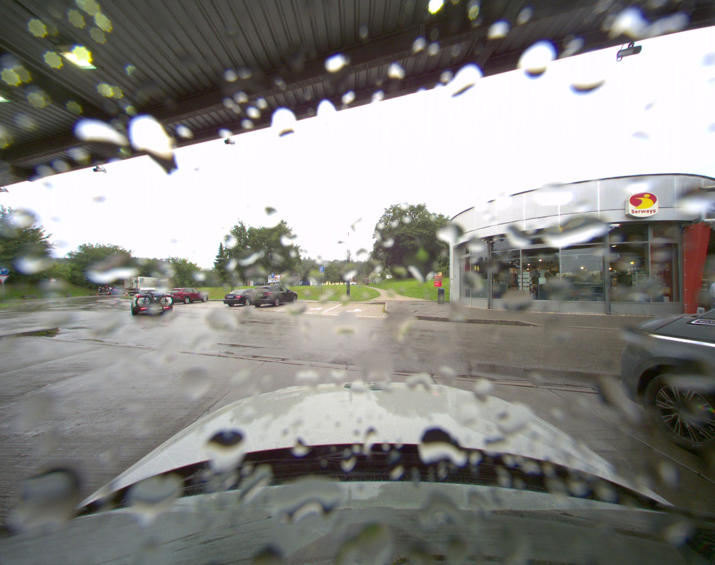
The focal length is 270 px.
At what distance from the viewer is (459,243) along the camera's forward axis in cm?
1604

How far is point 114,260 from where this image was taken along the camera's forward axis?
57.6 m

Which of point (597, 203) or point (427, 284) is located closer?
point (597, 203)

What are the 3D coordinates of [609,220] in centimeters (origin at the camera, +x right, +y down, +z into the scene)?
(982, -238, 1062)

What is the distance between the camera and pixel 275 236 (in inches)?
1980

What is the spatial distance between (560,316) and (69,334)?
1763cm

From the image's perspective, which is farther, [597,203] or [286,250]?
[286,250]

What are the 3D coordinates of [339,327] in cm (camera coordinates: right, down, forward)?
(-81, 163, 962)

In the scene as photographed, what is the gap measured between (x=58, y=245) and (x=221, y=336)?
193ft

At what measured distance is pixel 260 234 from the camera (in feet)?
167

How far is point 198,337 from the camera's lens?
26.3 feet

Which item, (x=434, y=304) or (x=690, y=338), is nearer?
(x=690, y=338)

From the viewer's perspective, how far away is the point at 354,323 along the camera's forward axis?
1019cm

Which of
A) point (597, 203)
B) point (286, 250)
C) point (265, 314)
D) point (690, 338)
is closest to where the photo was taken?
point (690, 338)

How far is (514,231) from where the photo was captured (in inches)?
492

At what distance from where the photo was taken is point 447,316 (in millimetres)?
10760

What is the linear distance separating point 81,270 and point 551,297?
248 feet

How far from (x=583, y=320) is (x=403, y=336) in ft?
23.5

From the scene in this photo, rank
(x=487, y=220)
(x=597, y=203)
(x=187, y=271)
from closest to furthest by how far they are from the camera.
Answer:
(x=597, y=203), (x=487, y=220), (x=187, y=271)

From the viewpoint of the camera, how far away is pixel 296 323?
1064cm

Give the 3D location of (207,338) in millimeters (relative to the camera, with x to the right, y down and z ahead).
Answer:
(-4471, 1645, 7692)

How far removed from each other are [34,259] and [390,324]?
190 ft

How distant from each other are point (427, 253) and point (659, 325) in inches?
1654
